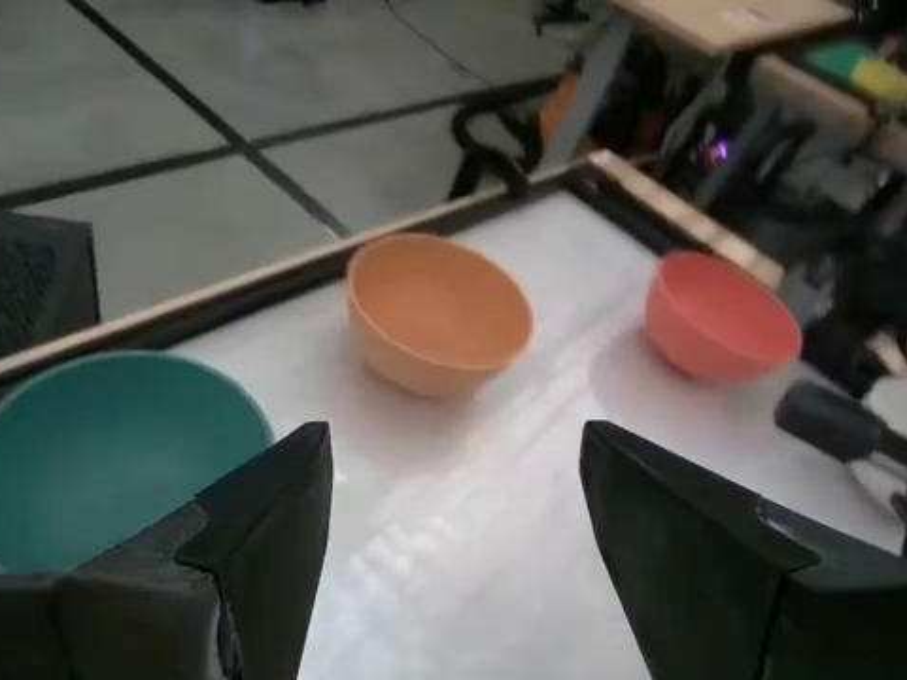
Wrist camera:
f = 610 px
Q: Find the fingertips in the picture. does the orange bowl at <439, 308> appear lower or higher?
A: higher
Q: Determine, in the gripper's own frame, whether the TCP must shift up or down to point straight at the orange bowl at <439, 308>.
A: down
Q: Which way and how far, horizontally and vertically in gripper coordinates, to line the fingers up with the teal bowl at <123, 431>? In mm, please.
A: 181 to the left; 122 down
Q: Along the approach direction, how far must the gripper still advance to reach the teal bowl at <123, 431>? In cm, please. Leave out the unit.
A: 23.6
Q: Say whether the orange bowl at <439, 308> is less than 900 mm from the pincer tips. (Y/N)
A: Y
